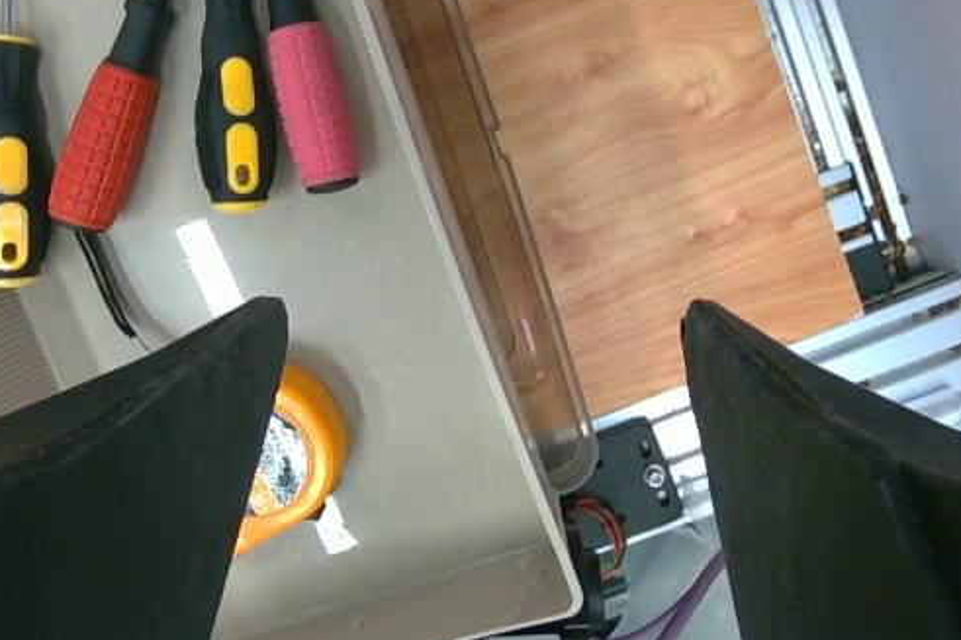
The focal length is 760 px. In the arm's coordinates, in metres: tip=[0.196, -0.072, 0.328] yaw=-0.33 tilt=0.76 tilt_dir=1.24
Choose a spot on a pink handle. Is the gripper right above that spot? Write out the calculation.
Pink handle: pixel (310, 87)
Going straight down, the gripper lands at: (500, 197)
Gap right in the picture ~ -0.060 m
Gap up in the picture ~ 0.051 m
Picture right, in the arm's axes = (cos(yaw), sin(yaw)) = (cos(-0.33), sin(-0.33)) = (0.946, -0.324)
Picture up, in the arm's axes = (-sin(yaw), cos(yaw)) = (0.324, 0.946)
Move = gap right * picture right + gap up * picture up = -0.060 * (0.946, -0.324) + 0.051 * (0.324, 0.946) = (-0.040, 0.068) m
Goal = tip + move = (0.196, -0.072) + (-0.040, 0.068) = (0.156, -0.004) m
Length of the move = sqrt((-0.040)**2 + 0.068**2) = 0.079 m
Lined up (within 0.02 m)? 0.079 >= 0.02, so no
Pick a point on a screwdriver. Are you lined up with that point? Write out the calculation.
Screwdriver: pixel (8, 171)
Going straight down, the gripper lands at: (500, 197)
Gap right in the picture ~ -0.159 m
Gap up in the picture ~ 0.024 m
Picture right, in the arm's axes = (cos(yaw), sin(yaw)) = (cos(-0.33), sin(-0.33)) = (0.946, -0.324)
Picture up, in the arm's axes = (-sin(yaw), cos(yaw)) = (0.324, 0.946)
Move = gap right * picture right + gap up * picture up = -0.159 * (0.946, -0.324) + 0.024 * (0.324, 0.946) = (-0.143, 0.074) m
Goal = tip + move = (0.196, -0.072) + (-0.143, 0.074) = (0.053, 0.002) m
Length of the move = sqrt((-0.143)**2 + 0.074**2) = 0.161 m
Lined up (within 0.02 m)? 0.161 >= 0.02, so no
